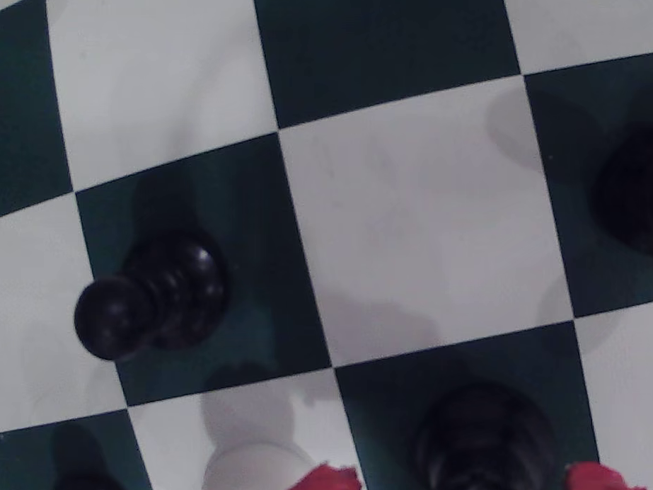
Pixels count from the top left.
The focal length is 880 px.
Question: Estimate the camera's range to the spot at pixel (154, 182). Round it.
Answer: about 14cm

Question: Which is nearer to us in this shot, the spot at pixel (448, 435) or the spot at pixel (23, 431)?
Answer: the spot at pixel (448, 435)

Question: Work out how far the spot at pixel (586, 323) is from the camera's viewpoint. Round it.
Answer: about 13cm

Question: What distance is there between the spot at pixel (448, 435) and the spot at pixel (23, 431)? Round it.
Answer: about 8cm

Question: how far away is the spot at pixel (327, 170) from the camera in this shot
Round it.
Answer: about 13cm

